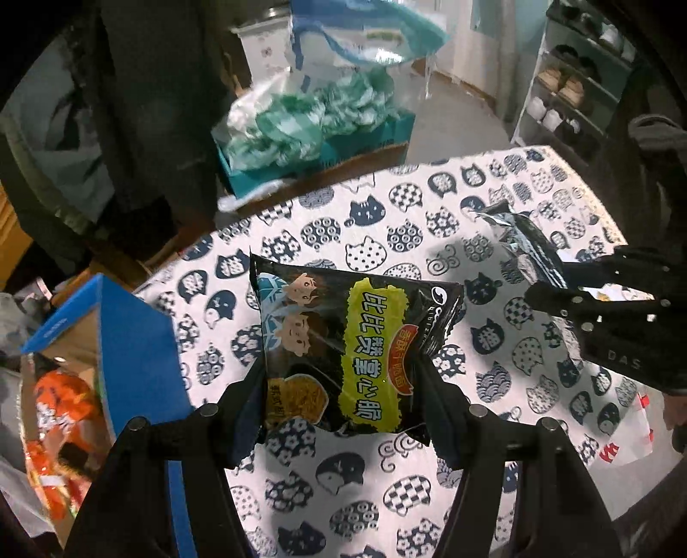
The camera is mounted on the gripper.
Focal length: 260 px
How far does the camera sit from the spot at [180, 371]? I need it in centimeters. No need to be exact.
21

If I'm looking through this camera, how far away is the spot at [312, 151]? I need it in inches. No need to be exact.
12

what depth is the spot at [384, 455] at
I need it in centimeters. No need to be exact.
18

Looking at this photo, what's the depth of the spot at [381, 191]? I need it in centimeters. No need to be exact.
28

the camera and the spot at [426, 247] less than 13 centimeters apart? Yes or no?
No

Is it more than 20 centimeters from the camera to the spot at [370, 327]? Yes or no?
No

